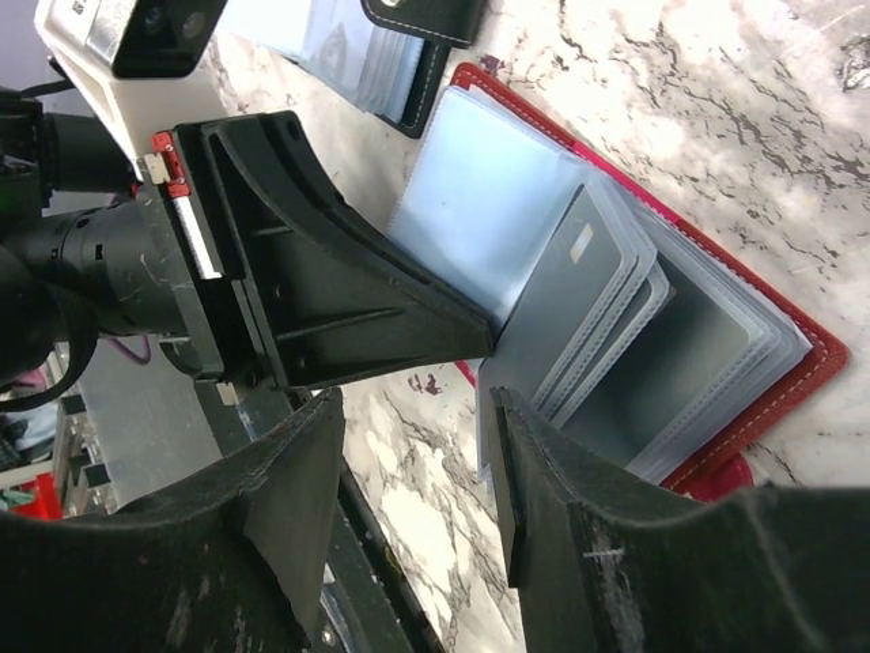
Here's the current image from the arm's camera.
I need to move sideways to line up with the red card holder located at [825, 359], and the move is eleven centimetres to the right.
